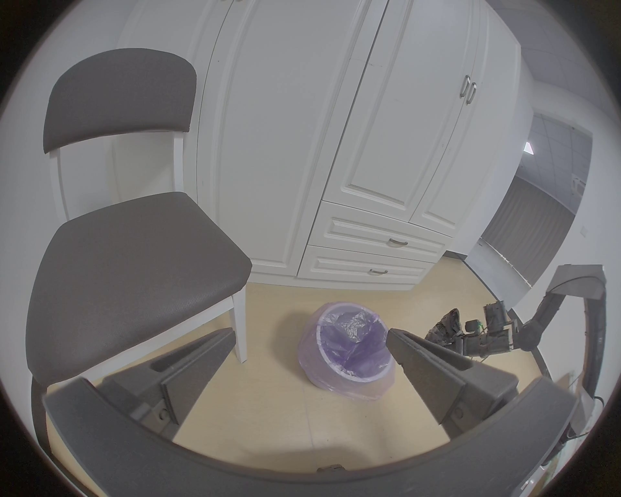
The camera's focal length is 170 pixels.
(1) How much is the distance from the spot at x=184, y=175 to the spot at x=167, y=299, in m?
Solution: Roughly 0.442 m.
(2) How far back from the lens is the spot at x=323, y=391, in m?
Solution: Roughly 0.453 m from the viewpoint.
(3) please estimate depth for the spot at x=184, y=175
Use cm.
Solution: I'd say 41.1 cm.
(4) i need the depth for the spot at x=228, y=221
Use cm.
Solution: I'd estimate 53.4 cm.
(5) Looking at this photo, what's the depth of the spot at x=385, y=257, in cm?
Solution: It's about 74.8 cm away.
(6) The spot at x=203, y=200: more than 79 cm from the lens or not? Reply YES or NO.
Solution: NO
